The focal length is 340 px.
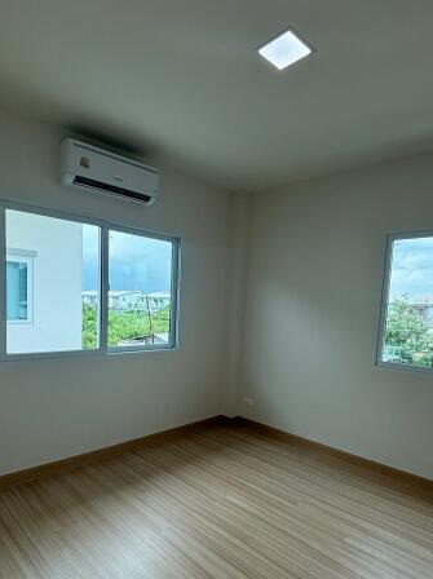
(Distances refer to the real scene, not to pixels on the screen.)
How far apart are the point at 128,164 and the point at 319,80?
1551 millimetres

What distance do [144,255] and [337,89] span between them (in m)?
2.02

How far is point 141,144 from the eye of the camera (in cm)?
306

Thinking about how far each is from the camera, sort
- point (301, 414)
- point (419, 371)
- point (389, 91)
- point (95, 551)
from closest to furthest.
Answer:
1. point (95, 551)
2. point (389, 91)
3. point (419, 371)
4. point (301, 414)

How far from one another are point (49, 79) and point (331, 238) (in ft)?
8.51

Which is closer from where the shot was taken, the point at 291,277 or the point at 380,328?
the point at 380,328

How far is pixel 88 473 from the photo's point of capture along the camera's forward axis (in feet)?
8.54

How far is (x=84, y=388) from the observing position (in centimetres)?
282

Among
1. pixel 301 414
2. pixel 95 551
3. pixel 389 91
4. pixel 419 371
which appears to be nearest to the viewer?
pixel 95 551

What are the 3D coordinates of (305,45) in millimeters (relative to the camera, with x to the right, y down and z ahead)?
(430, -1161, 1887)

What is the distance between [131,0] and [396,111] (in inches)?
68.0

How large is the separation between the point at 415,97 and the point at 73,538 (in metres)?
3.36

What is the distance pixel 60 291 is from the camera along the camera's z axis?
2.82 m

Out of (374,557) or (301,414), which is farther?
(301,414)

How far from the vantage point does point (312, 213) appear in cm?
367

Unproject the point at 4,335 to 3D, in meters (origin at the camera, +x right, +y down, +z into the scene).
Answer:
(-1.54, 0.35, 2.39)

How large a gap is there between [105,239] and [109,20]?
1.56 m

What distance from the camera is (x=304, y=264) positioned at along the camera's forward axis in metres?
3.65

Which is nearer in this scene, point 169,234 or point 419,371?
point 419,371

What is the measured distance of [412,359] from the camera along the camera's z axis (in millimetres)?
2915

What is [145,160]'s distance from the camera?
11.0 feet

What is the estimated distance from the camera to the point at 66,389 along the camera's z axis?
2.70 meters

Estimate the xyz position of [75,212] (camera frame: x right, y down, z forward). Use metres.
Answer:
(-1.15, -0.59, 2.84)
